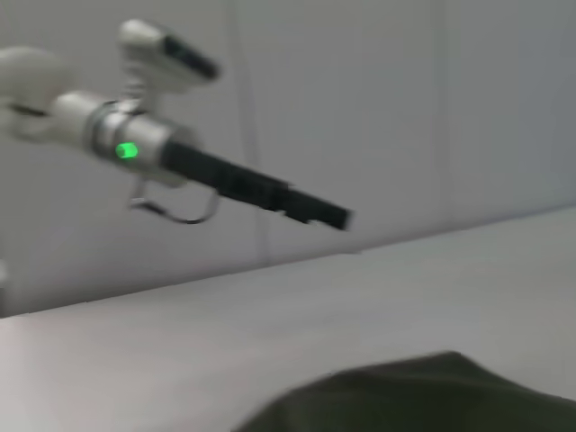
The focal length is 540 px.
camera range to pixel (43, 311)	79.3 centimetres
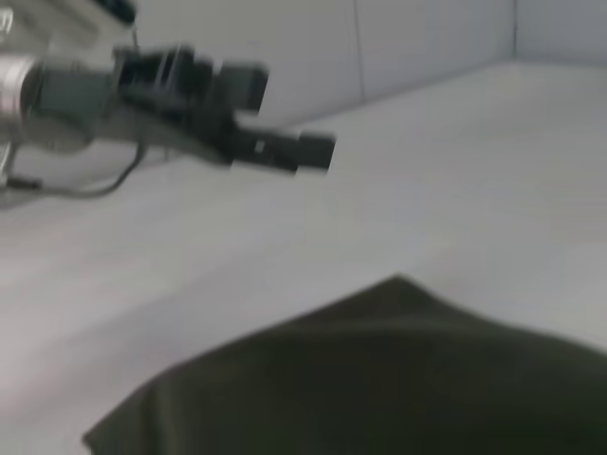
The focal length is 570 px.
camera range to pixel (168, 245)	59.5 centimetres
